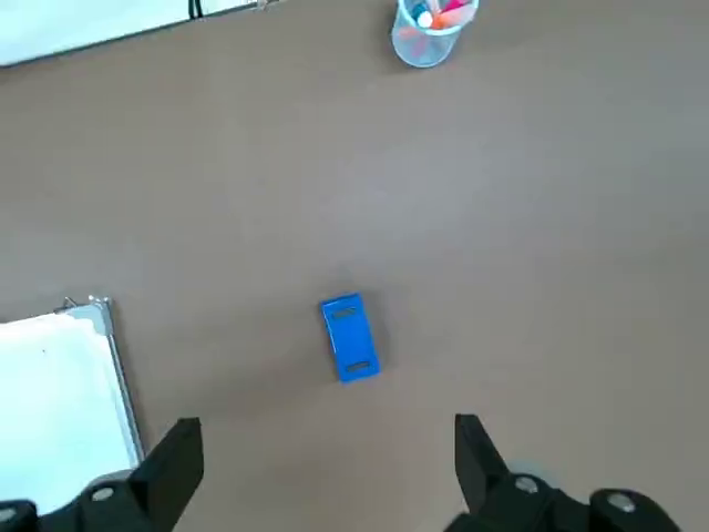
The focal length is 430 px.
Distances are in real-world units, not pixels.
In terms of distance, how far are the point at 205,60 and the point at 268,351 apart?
1.308ft

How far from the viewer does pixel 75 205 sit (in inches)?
22.71

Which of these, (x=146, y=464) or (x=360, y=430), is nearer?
(x=146, y=464)

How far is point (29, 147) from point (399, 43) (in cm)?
51.0

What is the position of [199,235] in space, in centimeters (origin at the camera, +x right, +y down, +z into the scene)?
(-21.1, -4.4, 57.8)

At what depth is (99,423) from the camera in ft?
1.91

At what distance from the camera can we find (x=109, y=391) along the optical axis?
1.902 ft

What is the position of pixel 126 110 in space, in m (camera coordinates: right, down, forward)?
(-0.306, -0.211, 0.569)

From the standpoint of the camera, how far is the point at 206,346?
23.10 inches

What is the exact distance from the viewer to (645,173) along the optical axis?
568mm

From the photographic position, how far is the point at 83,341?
1.888 ft

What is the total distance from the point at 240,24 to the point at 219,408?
517mm

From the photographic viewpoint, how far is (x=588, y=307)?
0.58m

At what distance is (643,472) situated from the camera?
592 mm

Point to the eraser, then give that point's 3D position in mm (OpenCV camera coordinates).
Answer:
(351, 336), at (-5, 89, 556)

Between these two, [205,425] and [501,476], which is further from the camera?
[205,425]

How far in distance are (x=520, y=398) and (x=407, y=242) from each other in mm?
266
